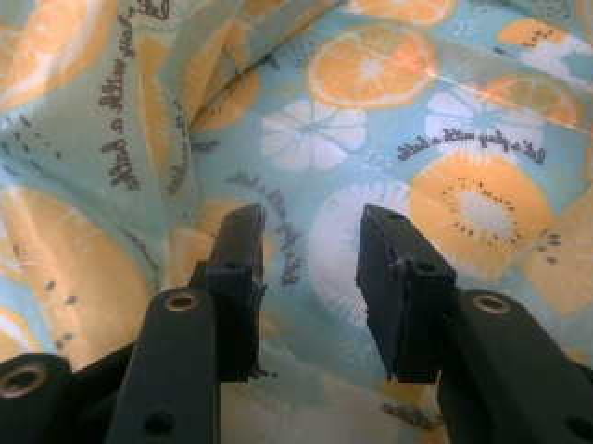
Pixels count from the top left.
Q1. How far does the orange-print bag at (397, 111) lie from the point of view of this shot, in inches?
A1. 6.3 inches.

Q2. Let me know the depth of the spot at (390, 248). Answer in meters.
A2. 0.083 meters.

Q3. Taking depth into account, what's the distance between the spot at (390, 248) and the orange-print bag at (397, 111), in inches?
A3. 3.7 inches.

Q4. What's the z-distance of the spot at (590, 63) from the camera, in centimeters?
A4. 16.1 centimeters.

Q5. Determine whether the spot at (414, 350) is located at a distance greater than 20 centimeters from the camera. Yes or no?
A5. No.

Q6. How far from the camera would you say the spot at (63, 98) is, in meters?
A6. 0.102 meters.

